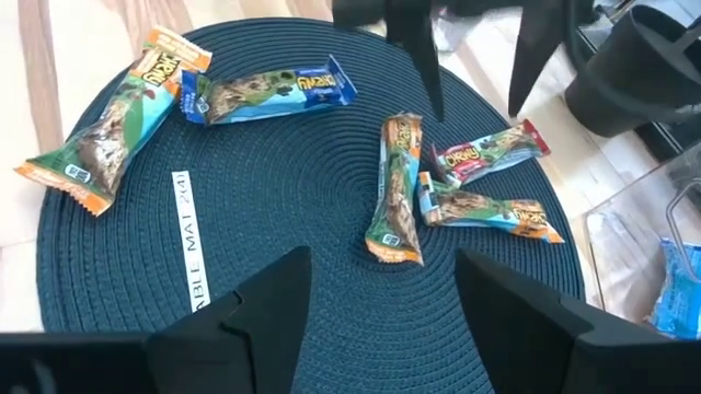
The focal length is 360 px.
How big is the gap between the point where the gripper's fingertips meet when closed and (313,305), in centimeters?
11.1

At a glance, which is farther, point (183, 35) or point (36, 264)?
point (183, 35)

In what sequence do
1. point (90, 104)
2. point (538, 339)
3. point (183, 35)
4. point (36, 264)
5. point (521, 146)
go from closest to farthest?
point (538, 339), point (36, 264), point (90, 104), point (183, 35), point (521, 146)

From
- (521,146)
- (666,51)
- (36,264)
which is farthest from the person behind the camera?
(666,51)

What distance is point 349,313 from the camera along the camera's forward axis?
21.1 cm

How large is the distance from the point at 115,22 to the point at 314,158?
18.0 cm

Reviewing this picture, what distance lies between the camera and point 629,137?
1.431 feet

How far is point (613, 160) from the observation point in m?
0.400

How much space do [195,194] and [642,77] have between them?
41.7 centimetres

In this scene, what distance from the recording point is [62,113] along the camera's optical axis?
0.213 m

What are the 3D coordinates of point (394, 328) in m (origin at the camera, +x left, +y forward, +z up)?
(-0.027, 0.216, -0.079)

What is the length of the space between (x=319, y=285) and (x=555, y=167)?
10.94 inches

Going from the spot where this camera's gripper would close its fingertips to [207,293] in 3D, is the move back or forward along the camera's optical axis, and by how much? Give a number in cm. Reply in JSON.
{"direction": "forward", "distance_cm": 8.0}

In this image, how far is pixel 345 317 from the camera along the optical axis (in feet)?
0.684

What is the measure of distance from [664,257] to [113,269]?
1.502 ft

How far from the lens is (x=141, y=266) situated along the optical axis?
0.185m

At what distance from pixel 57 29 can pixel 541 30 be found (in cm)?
32.0

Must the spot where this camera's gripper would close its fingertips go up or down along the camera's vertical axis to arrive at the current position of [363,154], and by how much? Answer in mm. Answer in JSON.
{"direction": "up", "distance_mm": 52}

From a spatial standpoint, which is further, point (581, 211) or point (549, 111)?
point (549, 111)

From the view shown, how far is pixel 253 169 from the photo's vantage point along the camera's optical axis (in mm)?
236

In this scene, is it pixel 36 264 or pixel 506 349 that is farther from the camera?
pixel 36 264

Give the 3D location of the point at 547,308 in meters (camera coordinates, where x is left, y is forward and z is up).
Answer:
(-0.037, 0.067, -0.021)

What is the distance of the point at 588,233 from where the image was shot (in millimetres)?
323

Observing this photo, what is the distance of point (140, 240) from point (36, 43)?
0.160 meters

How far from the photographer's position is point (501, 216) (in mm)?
266

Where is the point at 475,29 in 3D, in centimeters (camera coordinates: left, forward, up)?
(-15.5, 43.8, 21.0)

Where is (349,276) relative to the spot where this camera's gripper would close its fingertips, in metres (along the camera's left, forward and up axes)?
(0.011, 0.113, -0.030)
